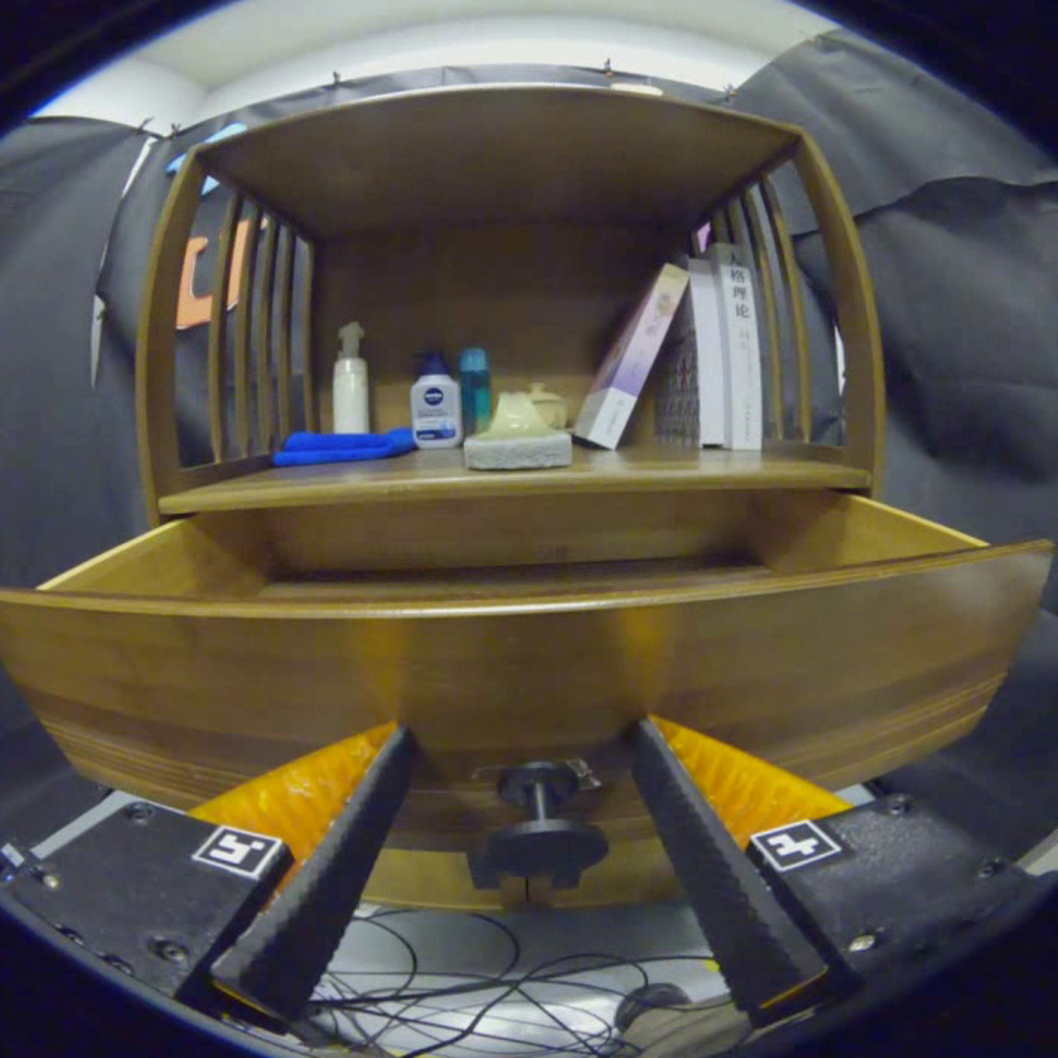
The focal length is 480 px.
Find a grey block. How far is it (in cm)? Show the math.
Pixel: (518, 455)
Endpoints: (464, 456), (570, 448)
Size in pixels = sqrt((570 - 464)**2 + (456 - 448)**2) = 106 px
True size ~ 7.0 cm
Depth = focal length * true size / size in pixels = 480 * 7.0 / 106 = 31.7 cm
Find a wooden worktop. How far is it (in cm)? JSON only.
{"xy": [717, 469], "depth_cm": 30.5}
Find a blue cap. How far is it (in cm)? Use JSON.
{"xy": [436, 365], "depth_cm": 55.6}
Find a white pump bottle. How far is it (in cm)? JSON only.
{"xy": [350, 383], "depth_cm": 54.6}
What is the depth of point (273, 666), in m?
0.129
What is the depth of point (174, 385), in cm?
28.3
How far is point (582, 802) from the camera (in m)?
0.153
